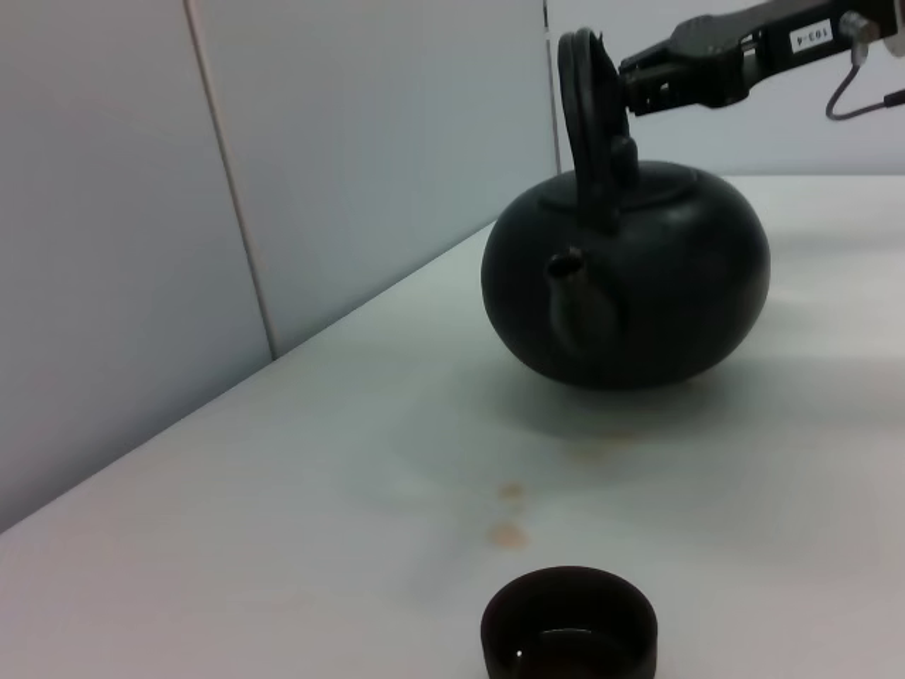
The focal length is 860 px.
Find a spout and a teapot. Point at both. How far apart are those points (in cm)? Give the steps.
Spout: at (583, 311), depth ~ 34.4 cm
Teapot: at (627, 268), depth ~ 34.6 cm
Difference across the image ~ 2.5 cm
Depth difference = 34.6 - 34.4 = 0.2 cm
Distance = sqrt(difference across the image**2 + depth difference**2) = sqrt(2.5**2 + 0.2**2) = 2.5 cm
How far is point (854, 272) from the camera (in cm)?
52.0
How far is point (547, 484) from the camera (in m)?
0.368
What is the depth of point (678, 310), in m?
0.349
